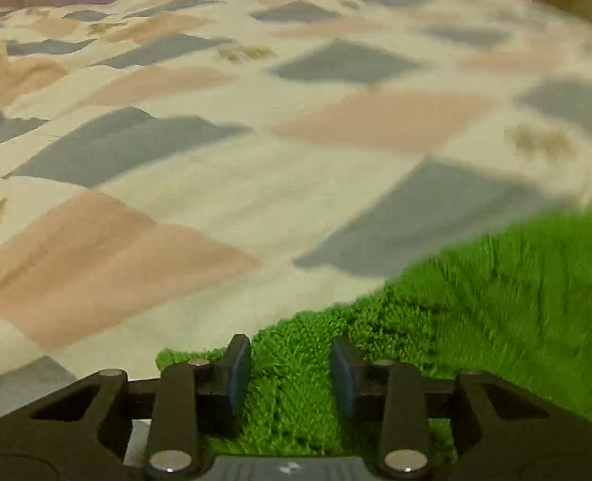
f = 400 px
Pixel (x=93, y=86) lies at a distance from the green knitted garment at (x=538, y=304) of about 53 cm.
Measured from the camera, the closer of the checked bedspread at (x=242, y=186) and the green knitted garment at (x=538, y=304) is the green knitted garment.
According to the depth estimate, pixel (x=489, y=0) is 83 cm from the camera.
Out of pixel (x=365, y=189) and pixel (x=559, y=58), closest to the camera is pixel (x=365, y=189).
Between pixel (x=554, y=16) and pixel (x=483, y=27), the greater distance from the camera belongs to pixel (x=554, y=16).
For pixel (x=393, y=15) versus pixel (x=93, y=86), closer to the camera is pixel (x=93, y=86).
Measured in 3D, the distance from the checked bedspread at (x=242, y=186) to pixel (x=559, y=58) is 53 cm.
